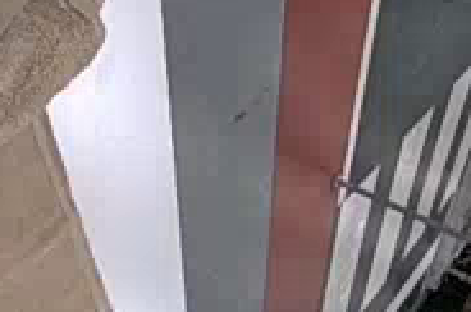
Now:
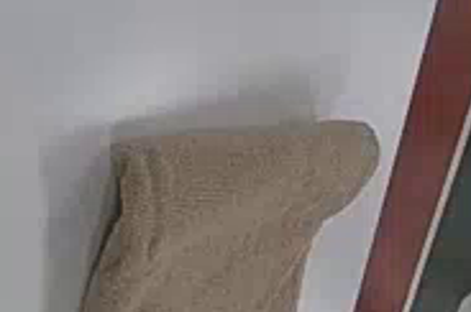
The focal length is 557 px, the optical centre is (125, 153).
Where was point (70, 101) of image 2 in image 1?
out of view
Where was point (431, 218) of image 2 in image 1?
[360, 60]
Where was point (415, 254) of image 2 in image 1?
[350, 97]
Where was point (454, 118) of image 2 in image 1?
out of view
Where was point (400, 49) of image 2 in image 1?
out of view
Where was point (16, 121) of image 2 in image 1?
out of view
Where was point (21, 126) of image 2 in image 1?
out of view
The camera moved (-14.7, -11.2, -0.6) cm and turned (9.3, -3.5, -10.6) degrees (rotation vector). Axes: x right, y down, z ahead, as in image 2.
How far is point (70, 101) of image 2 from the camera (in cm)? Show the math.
Match in image 1: out of view, so can't triangulate
Depth ≈ 24.7 cm
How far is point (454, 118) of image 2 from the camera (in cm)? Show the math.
Match in image 1: out of view, so can't triangulate
Depth ≈ 258.9 cm
